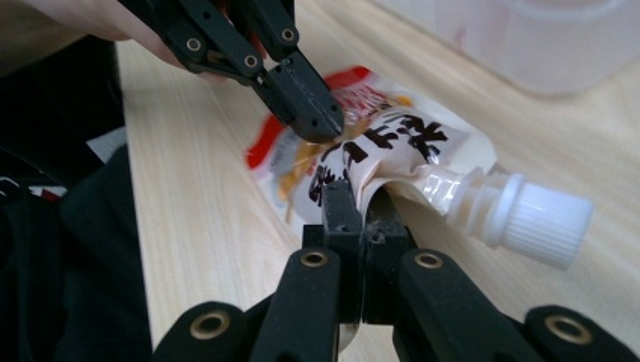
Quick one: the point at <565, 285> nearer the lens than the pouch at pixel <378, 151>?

no

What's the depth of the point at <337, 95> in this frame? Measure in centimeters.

17.1 cm

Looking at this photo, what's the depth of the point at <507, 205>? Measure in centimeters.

9.3 cm

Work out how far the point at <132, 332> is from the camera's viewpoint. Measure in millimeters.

243 mm

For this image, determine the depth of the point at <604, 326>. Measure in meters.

0.109 m

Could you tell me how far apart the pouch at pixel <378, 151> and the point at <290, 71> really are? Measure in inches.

2.6 in

